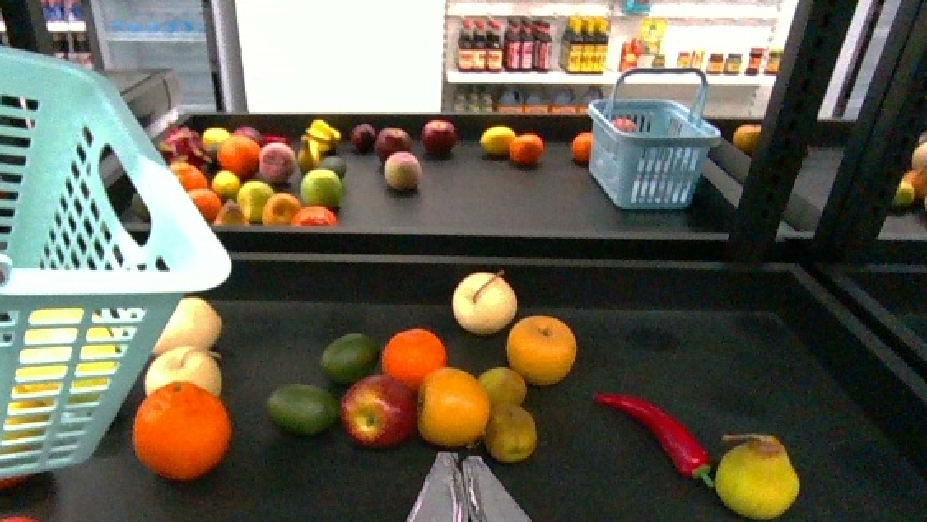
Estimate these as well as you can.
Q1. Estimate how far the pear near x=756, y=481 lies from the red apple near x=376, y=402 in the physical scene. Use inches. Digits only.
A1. 14.8

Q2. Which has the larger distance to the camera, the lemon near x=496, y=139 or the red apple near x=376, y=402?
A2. lemon

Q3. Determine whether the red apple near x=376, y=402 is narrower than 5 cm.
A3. nope

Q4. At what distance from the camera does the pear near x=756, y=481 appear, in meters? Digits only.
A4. 0.617

